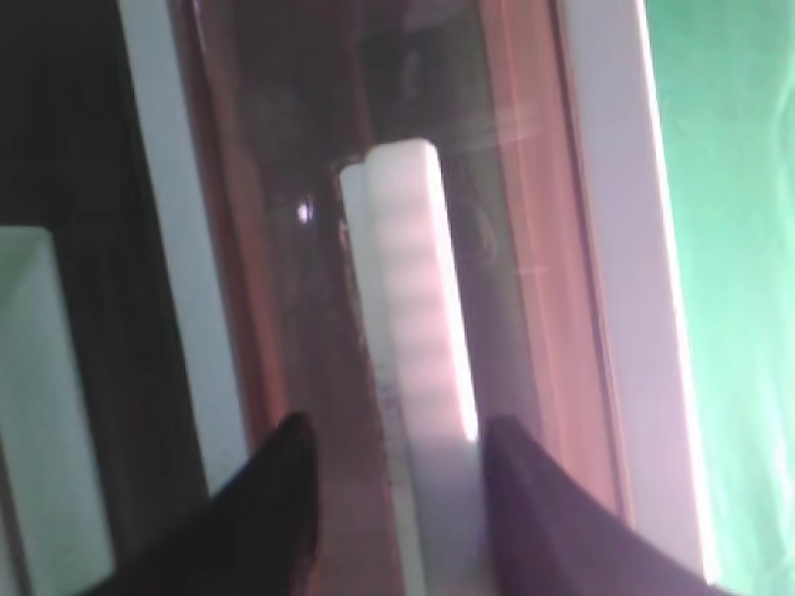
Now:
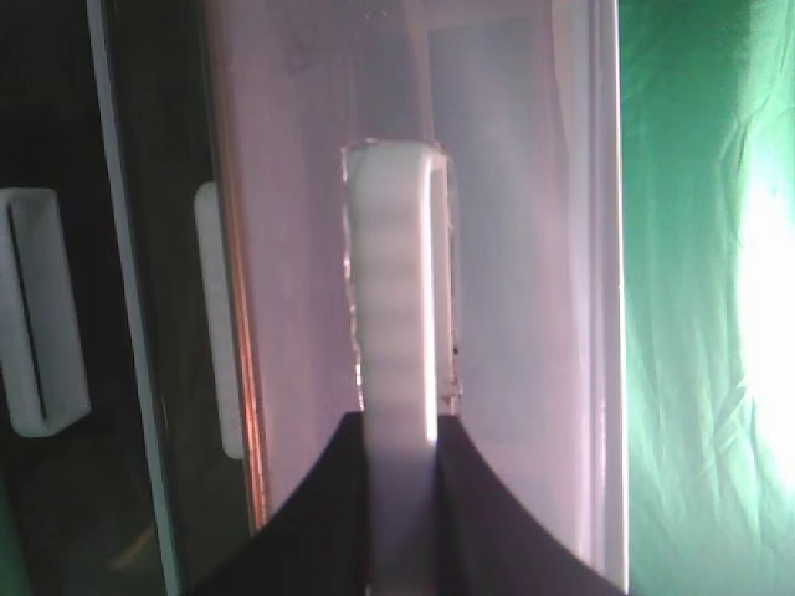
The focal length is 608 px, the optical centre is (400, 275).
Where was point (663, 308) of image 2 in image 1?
[710, 338]
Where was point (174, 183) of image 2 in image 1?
out of view
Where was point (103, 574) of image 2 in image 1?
out of view
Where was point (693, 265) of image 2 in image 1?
[748, 272]
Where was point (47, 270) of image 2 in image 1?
out of view
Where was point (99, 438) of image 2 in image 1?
out of view
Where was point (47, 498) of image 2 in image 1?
out of view
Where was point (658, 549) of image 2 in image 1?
out of view
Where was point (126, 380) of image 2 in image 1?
out of view
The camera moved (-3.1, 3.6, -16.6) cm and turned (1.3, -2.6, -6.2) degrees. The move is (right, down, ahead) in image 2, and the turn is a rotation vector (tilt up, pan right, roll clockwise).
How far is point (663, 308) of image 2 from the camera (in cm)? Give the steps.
Same point in image 1: (710, 338)
Lens distortion: small
With the camera's turn undone = (710, 338) rotated by (-1.3, 2.6, 6.2) degrees = (737, 389)
Disparity in y = 389 - 308 = 81 px
Pixels from centre = 389 - 275 = 114 px
Depth = (focal length * move down - pixels from centre * move ahead) / disparity = (608 * 3.6 - 114 * (-16.6)) / 81 = (2188.8 - (-1892.4)) / 81 = 4081.2 / 81 = 50.4 cm
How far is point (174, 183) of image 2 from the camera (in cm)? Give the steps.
Same point in image 1: out of view, so can't triangulate
Estimated depth: about 25.6 cm
